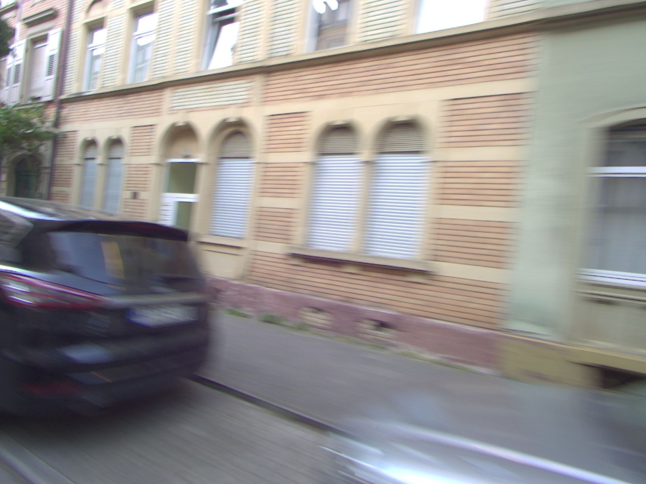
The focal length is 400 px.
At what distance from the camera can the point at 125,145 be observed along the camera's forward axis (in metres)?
9.57

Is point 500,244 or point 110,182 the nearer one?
point 500,244

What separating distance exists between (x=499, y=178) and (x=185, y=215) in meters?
7.25

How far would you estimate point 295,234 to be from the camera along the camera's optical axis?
7123 mm

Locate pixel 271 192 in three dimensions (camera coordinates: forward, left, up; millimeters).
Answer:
(7428, 964, 880)

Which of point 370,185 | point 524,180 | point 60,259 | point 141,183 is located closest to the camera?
point 60,259

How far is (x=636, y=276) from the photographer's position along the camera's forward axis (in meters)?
5.06

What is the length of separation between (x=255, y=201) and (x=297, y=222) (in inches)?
40.0

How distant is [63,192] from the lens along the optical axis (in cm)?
1076

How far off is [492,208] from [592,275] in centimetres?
144

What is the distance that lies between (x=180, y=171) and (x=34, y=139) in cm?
450

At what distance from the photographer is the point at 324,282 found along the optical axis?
22.3 feet

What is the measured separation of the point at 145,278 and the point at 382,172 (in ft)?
14.8

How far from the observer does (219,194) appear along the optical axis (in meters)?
8.39

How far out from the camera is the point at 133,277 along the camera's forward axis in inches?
116

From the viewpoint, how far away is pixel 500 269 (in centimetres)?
557

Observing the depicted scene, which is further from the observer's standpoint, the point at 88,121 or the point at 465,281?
the point at 88,121

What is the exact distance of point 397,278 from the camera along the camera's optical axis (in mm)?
6199

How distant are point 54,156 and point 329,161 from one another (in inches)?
348

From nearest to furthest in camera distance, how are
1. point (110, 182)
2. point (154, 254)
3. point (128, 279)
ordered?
point (128, 279)
point (154, 254)
point (110, 182)

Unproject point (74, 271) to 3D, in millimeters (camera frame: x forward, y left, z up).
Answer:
(2550, 1645, -187)

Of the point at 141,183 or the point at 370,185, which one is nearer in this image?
the point at 370,185

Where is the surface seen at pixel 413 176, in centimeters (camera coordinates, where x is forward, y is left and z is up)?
(639, -141, 99)
